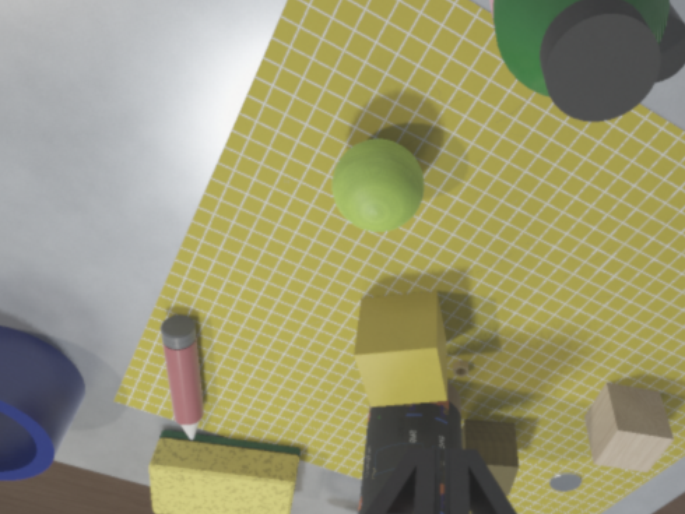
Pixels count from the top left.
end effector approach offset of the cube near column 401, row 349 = 18.4 centimeters
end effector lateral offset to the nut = 1.1 centimeters to the right
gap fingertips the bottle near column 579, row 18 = 11.6 centimeters
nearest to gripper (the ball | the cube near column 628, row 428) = The ball
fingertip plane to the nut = 23.2 centimeters
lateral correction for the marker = Left
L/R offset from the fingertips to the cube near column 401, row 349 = 2.2 centimeters to the left
